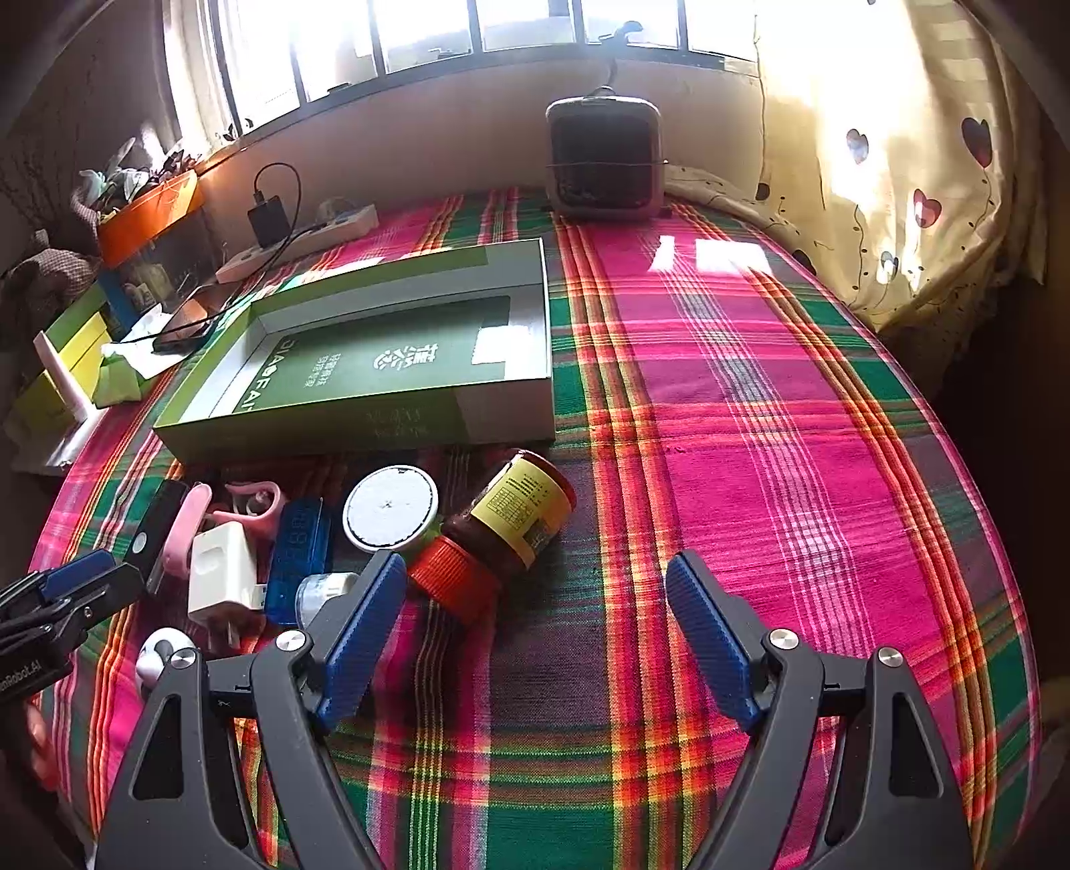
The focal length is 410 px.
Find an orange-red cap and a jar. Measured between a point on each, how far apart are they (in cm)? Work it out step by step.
Orange-red cap: at (447, 572), depth ≈ 12.0 cm
Jar: at (492, 542), depth ≈ 12.2 cm
Difference across the image ≈ 1.7 cm
Depth difference = 12.2 − 12.0 = 0.2 cm
Total distance = √(difference across the image² + depth difference²) = √(1.7² + 0.2²) = 1.7 cm
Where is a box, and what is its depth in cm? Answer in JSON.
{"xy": [429, 349], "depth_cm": 23.6}
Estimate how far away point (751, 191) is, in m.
0.423
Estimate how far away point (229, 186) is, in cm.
45.9
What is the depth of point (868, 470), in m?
0.148
